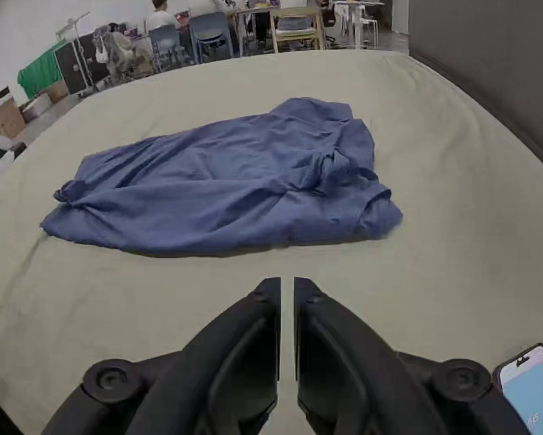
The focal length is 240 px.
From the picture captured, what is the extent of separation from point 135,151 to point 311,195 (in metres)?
0.413

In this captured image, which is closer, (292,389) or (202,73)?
(292,389)

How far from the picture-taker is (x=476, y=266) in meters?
0.222

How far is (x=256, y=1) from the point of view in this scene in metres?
2.945

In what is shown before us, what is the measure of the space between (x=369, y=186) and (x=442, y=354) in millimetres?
227

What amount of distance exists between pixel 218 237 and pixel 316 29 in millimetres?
2819

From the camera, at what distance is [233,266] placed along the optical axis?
0.925ft

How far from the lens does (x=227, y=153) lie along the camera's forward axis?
429 mm

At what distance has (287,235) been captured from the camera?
0.292m

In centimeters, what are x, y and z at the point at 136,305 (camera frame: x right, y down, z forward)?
(-16.3, 11.1, 25.9)

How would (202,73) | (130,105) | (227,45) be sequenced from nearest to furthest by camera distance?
(130,105)
(202,73)
(227,45)

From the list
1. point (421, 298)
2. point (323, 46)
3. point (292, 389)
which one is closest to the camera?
point (292, 389)

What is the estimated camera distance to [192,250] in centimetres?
30.3

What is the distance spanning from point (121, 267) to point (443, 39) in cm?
111.6

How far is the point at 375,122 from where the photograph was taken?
1.471 feet

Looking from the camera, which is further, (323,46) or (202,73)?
(323,46)

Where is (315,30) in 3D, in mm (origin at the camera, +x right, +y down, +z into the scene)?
(473, -2058, 2107)

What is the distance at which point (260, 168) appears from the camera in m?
0.387

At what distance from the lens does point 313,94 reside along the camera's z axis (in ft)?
1.896

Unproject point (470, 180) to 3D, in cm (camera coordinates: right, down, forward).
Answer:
(32.7, -5.0, 30.7)

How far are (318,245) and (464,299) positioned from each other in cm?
18.5

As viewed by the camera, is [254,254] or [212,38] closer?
[254,254]

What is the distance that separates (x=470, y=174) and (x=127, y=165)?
2.161 feet
